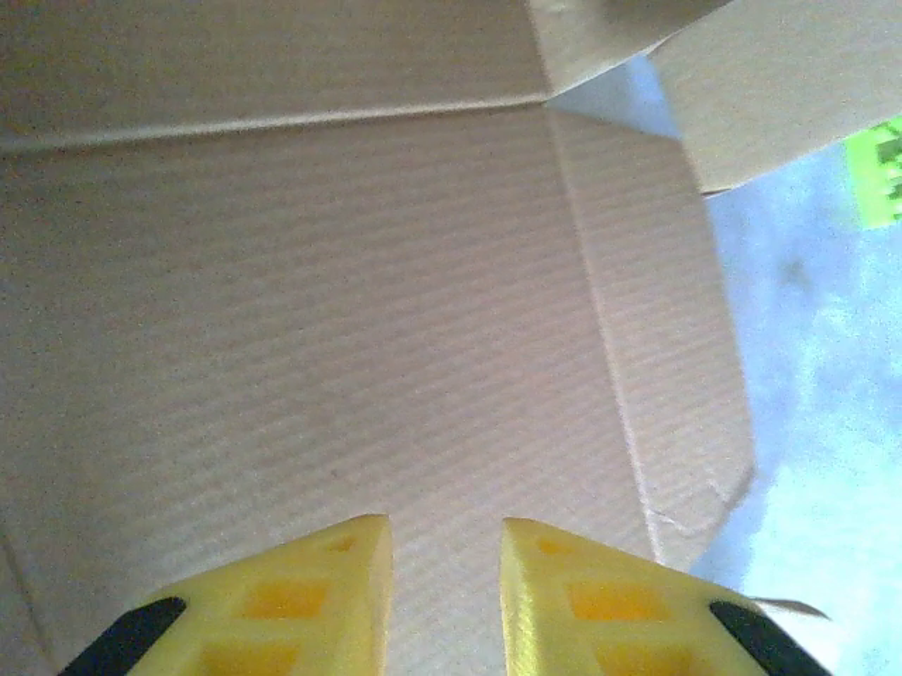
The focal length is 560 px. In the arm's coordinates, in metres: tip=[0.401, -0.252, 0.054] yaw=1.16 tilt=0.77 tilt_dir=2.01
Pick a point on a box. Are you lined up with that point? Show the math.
Box: pixel (443, 320)
Going straight down, the gripper lands at: (363, 509)
Error right in the image: about 0.019 m
Error up in the image: about 0.043 m
Image right, in the arm's axes = (cos(yaw), sin(yaw)) = (cos(1.16), sin(1.16)) = (0.399, 0.917)
Image up, in the arm's axes = (-sin(yaw), cos(yaw)) = (-0.917, 0.399)
Move = error right * image right + error up * image up = 0.019 * (0.399, 0.917) + 0.043 * (-0.917, 0.399) = (-0.032, 0.035) m
Target = tip + move = (0.401, -0.252) + (-0.032, 0.035) = (0.369, -0.217) m
Distance to move = sqrt((-0.032)^2 + 0.035^2) = 0.047 m
Lined up (within 0.02 m)? 0.047 >= 0.02, so no
